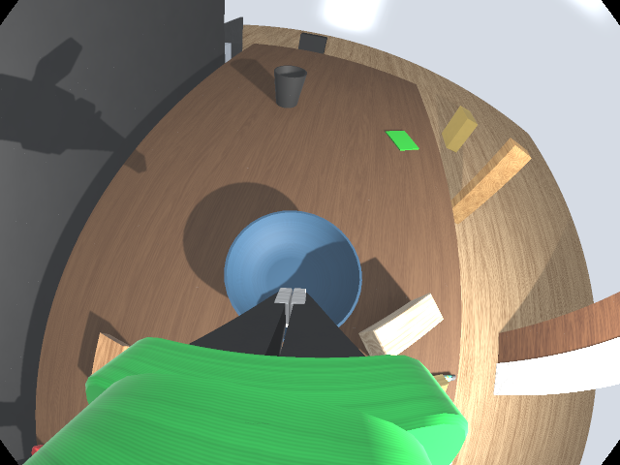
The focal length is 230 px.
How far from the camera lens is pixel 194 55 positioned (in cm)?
55.4

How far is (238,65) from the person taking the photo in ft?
1.827

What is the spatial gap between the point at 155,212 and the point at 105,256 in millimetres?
110

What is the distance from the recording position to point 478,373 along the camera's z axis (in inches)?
36.93

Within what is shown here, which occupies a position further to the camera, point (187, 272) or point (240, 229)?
point (240, 229)

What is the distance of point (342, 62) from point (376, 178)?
57.5 centimetres

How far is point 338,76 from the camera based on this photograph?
598 mm

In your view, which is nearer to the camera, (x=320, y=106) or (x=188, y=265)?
(x=188, y=265)

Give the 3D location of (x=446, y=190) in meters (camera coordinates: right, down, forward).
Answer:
(0.290, -0.090, 0.430)

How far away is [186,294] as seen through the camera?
0.260 m

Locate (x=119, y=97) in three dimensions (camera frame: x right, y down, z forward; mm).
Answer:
(-454, -322, 352)

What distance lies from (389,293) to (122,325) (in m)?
0.374

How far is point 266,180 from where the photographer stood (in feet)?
1.184

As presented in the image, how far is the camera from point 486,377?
927 mm

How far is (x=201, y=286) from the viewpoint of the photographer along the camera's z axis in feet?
0.881

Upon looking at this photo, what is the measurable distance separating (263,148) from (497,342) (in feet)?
5.568
